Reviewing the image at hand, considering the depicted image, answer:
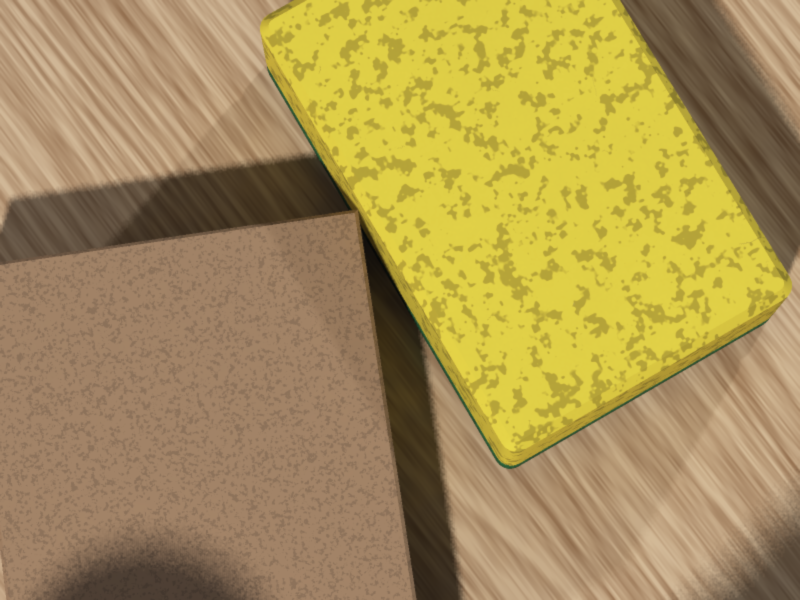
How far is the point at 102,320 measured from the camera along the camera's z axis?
58.7 cm

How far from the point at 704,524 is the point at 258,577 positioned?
4.05 inches

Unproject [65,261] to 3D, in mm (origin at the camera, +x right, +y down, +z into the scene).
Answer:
(-73, -8, 589)

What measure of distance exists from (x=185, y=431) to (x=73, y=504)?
1.13 inches

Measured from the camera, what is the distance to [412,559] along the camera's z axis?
0.602m

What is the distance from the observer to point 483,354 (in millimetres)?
573

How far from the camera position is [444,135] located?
582mm

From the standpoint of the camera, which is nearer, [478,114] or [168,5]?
[478,114]

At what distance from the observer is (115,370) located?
585 mm

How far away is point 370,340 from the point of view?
0.586m

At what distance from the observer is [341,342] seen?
586mm

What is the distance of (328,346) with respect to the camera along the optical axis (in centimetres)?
58.6

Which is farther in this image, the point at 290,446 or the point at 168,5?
the point at 168,5

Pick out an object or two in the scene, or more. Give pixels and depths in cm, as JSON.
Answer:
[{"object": "sponge", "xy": [528, 199], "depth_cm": 57.9}]

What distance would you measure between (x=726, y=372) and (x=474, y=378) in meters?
0.069

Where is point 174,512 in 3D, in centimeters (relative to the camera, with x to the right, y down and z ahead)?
(-4.9, 4.6, 58.0)

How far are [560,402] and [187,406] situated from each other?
81 mm
